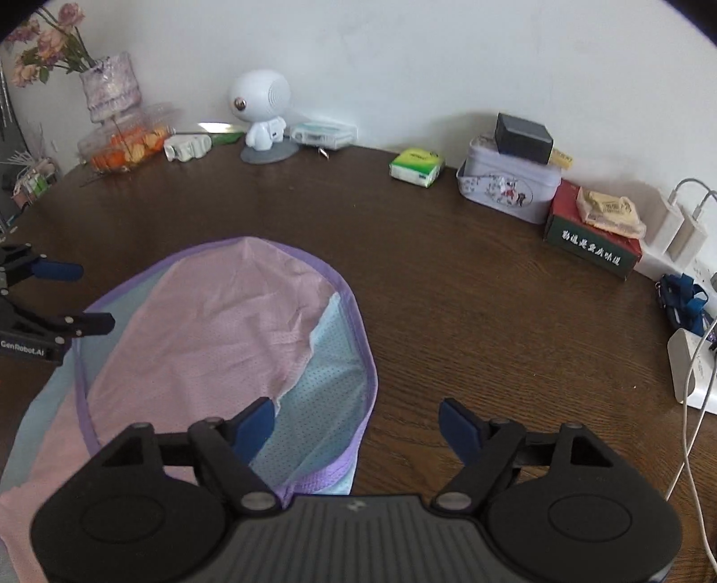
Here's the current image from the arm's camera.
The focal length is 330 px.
Q1. Along the viewing direction, how far away is the spot at (352, 57)? I need it in centimetres. Roughly is fine. Return JSON.
A1. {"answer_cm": 33}

Q2. How much farther into the scene does the spot at (232, 119) lie than the spot at (443, 63)? I need it in centimetres. Roughly is fine. Return JSON.
A2. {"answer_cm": 20}

Q3. how far past the spot at (228, 253) is the spot at (211, 107), depth-wise
I need it in centimetres. Roughly is fine. Return JSON.
A3. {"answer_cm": 20}

Q4. Guess how far the spot at (616, 302) is from the lens. I need it in centimetres. Roughly is fine. Return JSON.
A4. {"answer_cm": 25}

Q5. I'd like the distance from the camera to the spot at (397, 284). I need it in centimetres. Roughly is fine. Return JSON.
A5. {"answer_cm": 26}

